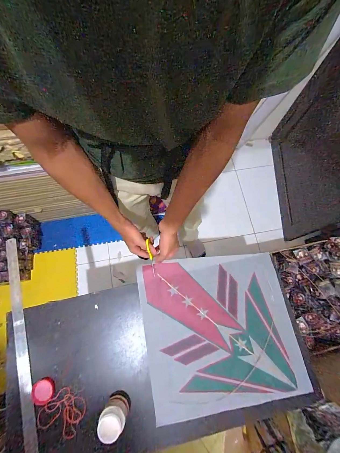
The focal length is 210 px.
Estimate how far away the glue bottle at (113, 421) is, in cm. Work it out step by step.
Endpoints: (122, 391), (104, 444)
Actual size ≈ 13.3 cm
Apparent size = √((122 − 104)² + (444 − 391)²) = 56 px
Depth = focal length × actual size / apparent size = 210 × 13.3 / 56 = 49.9 cm
